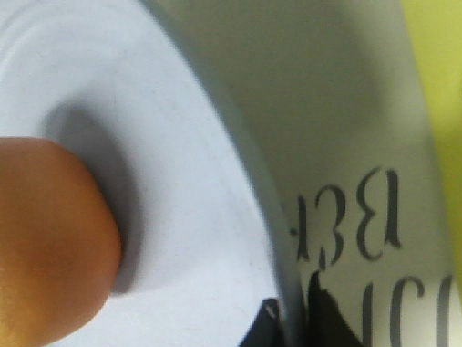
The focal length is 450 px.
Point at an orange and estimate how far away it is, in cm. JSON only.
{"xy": [45, 247], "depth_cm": 13.9}
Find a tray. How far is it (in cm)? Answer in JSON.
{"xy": [365, 110], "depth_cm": 15.4}
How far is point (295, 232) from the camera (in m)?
0.181
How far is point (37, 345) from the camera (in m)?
0.145
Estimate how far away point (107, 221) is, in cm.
16.0
